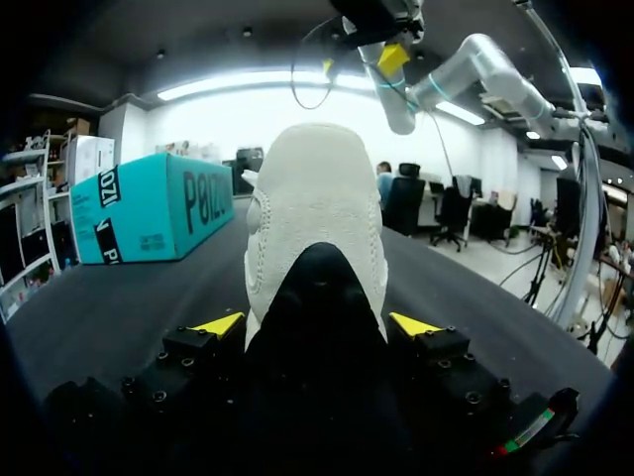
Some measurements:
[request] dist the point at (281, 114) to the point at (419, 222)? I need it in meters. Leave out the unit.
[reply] 3.00
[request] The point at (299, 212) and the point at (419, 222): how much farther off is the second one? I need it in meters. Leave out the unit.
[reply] 3.44
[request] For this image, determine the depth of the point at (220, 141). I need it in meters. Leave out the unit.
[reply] 2.68
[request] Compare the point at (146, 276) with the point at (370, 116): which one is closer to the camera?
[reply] point at (146, 276)
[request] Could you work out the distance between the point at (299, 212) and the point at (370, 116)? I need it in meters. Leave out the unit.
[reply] 3.64
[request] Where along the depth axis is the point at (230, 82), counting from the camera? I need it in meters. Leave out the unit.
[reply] 2.20
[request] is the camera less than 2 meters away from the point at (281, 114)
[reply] No
